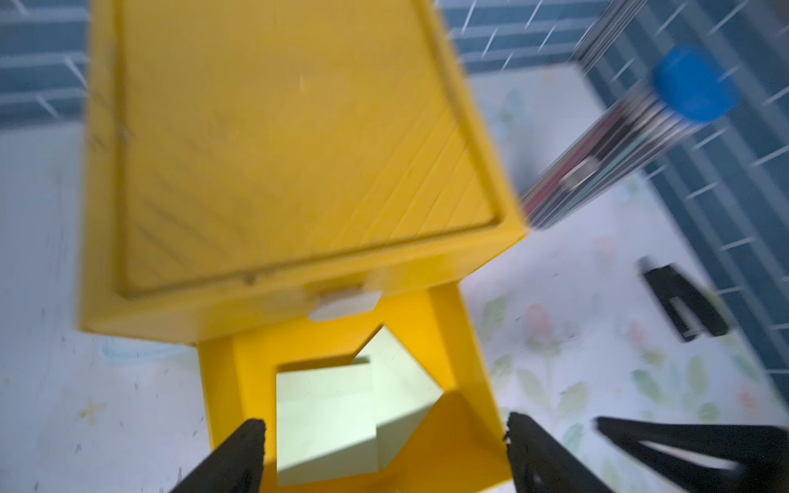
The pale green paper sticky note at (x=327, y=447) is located 0.147 meters from the end effector's fingertips.
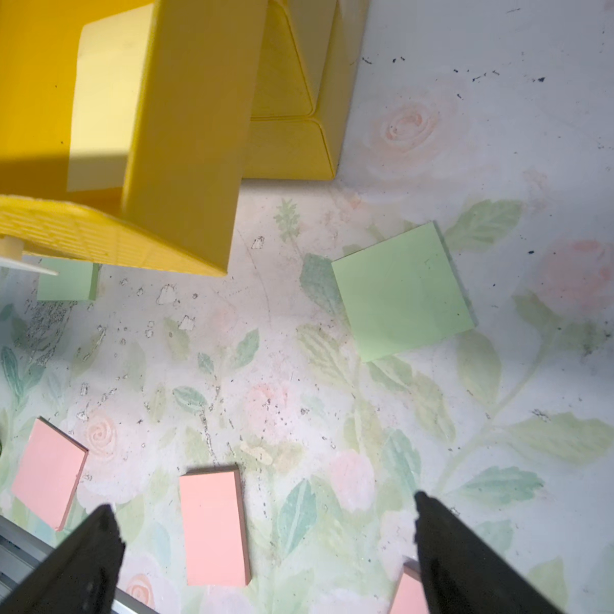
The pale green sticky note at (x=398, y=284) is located 0.204 meters from the end effector's fingertips.
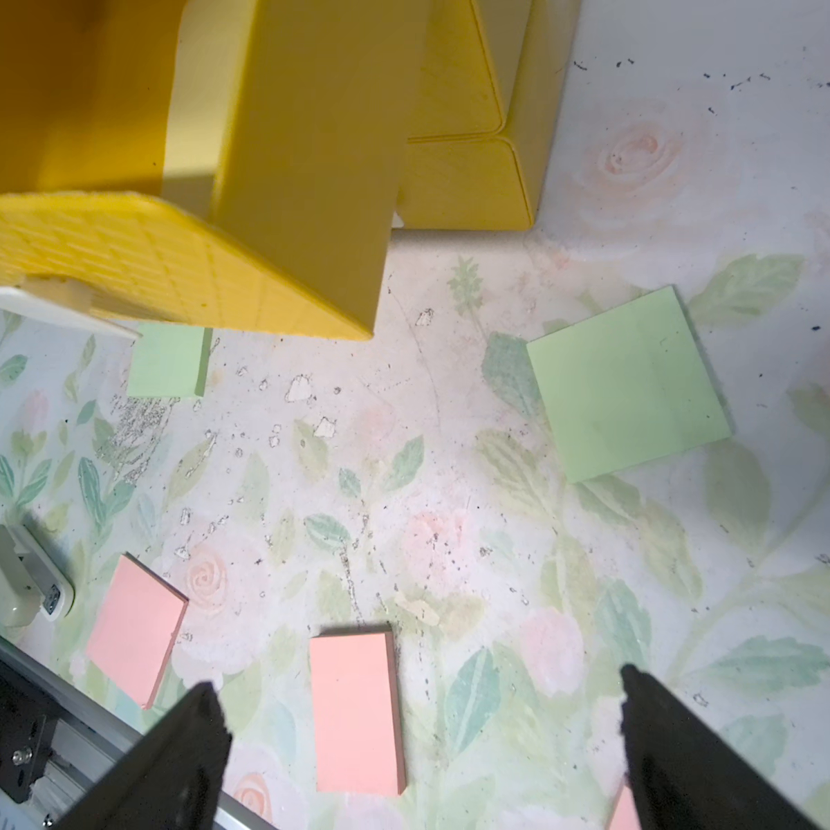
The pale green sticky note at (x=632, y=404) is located 0.194 meters from the end effector's fingertips.
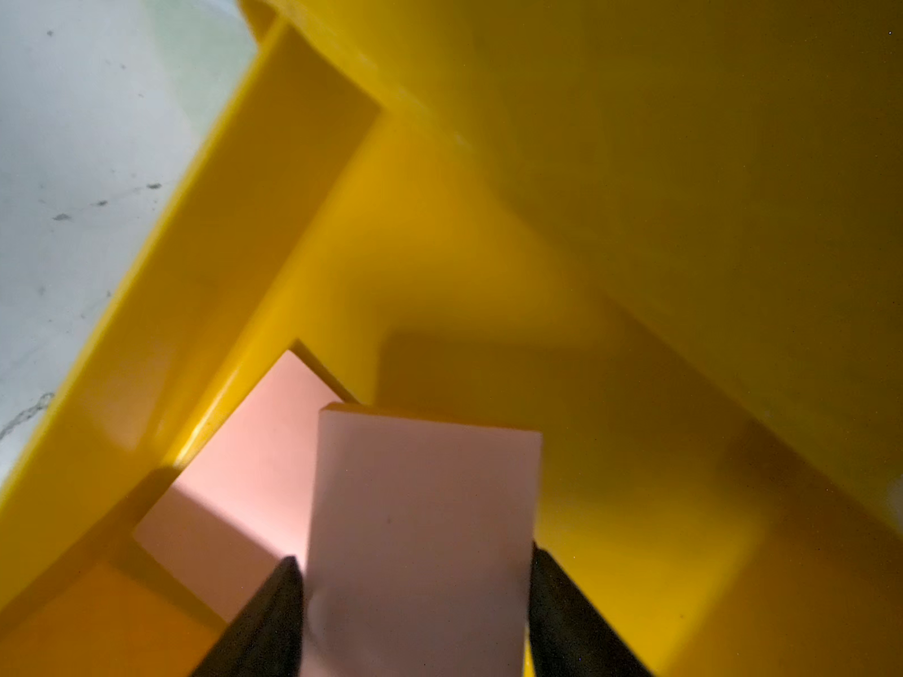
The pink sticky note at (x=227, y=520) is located 0.068 meters from the end effector's fingertips.
